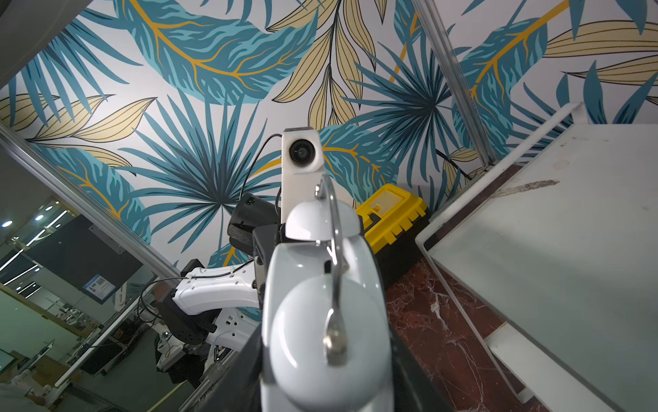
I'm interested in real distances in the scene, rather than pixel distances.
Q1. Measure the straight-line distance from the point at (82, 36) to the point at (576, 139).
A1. 873 mm

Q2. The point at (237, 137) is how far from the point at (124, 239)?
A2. 410 mm

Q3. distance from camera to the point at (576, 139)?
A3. 223 mm

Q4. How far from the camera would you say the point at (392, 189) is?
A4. 687 mm

